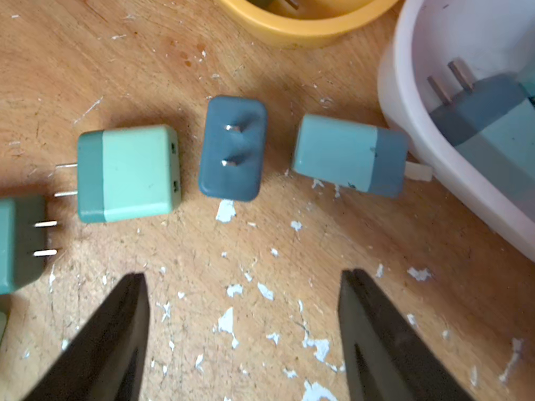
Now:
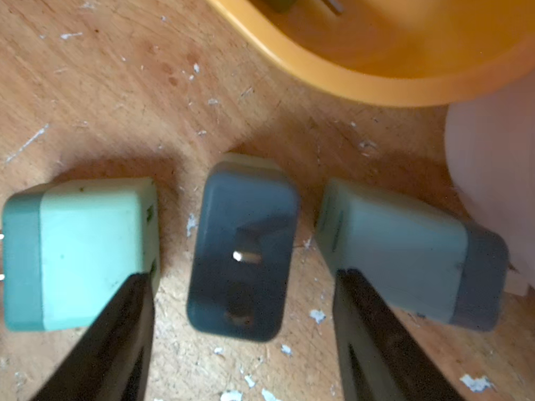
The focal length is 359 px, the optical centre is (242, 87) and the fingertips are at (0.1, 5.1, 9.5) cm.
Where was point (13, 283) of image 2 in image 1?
[84, 188]
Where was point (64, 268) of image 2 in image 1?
[117, 176]
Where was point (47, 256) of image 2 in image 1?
[106, 169]
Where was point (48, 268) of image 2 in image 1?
[107, 176]
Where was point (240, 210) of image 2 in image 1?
[229, 115]
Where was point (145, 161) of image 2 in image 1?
[169, 118]
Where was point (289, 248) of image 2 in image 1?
[261, 141]
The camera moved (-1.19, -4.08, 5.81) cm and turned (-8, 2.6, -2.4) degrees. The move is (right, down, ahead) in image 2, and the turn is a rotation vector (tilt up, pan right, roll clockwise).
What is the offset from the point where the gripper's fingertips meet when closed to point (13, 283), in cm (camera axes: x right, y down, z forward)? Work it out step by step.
Same point in image 1: (84, 188)
Lens distortion: small
Corrected for the turn = (84, 188) rotated by (8, -2.6, 2.4) degrees = (66, 130)
Parallax in y = 130 - 283 = -153 px
Pixels from centre = 130 - 87 = 43 px
Depth = (focal length × move down - pixels from centre × move ahead) / parallax = (359 × (-4.08) - 43 × 5.81) / (-153) = (-1464.72 - 249.83) / (-153) = -1714.55 / (-153) = 11.2 cm
Right of the camera ≈ -7.2 cm
Down from the camera ≈ 5.7 cm
Offset = (right, down, depth) - fingertips = (-7.2, 5.7, 11.2) - (0.1, 5.1, 9.5) = (-7.3, 0.6, 1.7) cm
Would the fingertips close on that exact spot? no
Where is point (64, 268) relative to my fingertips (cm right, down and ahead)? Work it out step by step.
Same point in image 1: (117, 176)
Lens distortion: small
Corrected for the turn = (117, 176) rotated by (8, -2.6, 2.4) degrees = (99, 120)
Parallax in y = 120 - 268 = -148 px
Pixels from centre = 120 - 87 = 33 px
Depth = (focal length × move down - pixels from centre × move ahead) / parallax = (359 × (-4.08) - 33 × 5.81) / (-148) = (-1464.72 - 191.73) / (-148) = -1656.45 / (-148) = 11.2 cm
Right of the camera ≈ -5.5 cm
Down from the camera ≈ 5.2 cm
Offset = (right, down, depth) - fingertips = (-5.5, 5.2, 11.2) - (0.1, 5.1, 9.5) = (-5.6, 0.1, 1.7) cm
Would the fingertips close on that exact spot? no
